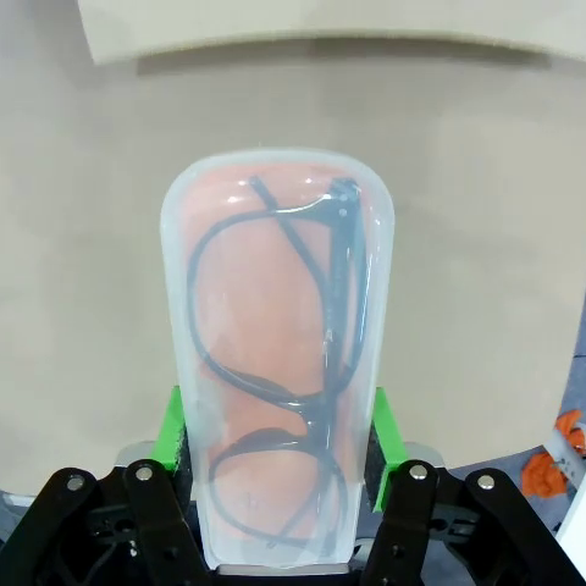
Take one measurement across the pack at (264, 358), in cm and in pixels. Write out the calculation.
Physical size ≈ 5.6 cm
Endpoints: (176, 358), (379, 358)
Size in the image = 379 − 176 = 203 px
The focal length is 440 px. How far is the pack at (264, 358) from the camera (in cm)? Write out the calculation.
Distance = focal length × physical size ÷ size in the image = 440 × 5.6 ÷ 203 = 12.1 cm
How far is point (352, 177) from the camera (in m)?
0.107
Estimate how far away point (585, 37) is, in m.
0.213
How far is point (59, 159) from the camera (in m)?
0.269
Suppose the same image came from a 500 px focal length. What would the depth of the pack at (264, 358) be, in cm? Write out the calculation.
Distance = focal length × physical size ÷ size in the image = 500 × 5.6 ÷ 203 = 13.8 cm
